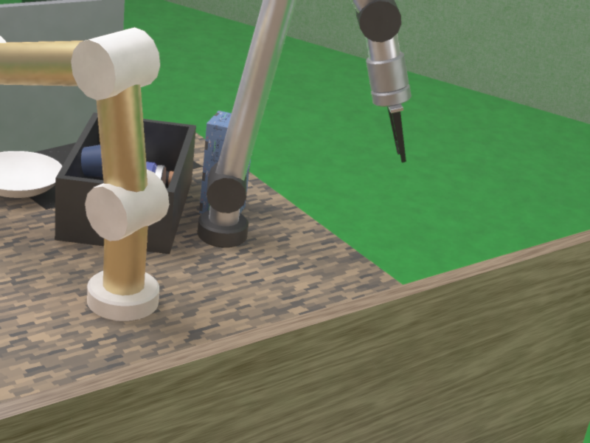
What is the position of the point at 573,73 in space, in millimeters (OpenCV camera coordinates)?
(1251, -664, 4600)

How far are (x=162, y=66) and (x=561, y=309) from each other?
355.7 cm

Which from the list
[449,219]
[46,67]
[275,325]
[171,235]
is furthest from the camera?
[449,219]

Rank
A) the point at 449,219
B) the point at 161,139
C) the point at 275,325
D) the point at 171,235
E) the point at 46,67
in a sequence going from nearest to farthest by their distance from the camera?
the point at 275,325, the point at 46,67, the point at 171,235, the point at 161,139, the point at 449,219

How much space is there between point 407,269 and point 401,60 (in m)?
1.618

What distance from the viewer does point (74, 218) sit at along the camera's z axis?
1749 mm

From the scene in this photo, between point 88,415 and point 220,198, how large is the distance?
895 millimetres

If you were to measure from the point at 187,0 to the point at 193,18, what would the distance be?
0.695 ft

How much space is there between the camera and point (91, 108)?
2520mm

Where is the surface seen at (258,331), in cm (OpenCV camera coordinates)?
(-3.6, 10.9, 101.4)

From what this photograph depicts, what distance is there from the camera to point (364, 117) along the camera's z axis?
172.83 inches

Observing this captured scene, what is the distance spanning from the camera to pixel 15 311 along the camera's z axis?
1.568 meters

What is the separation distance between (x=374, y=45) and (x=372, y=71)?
4.5cm

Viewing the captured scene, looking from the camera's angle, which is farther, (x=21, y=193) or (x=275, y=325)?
(x=21, y=193)

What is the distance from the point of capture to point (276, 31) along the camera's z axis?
1.654 m

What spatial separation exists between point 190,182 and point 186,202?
0.240 feet

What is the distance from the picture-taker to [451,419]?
1275mm

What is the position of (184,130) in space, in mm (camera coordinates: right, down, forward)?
(-213, -176, 1978)

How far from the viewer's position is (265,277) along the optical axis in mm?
1746

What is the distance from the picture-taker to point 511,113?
464.7 cm

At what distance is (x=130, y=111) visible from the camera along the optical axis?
4.789 feet

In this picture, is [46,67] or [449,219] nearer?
[46,67]
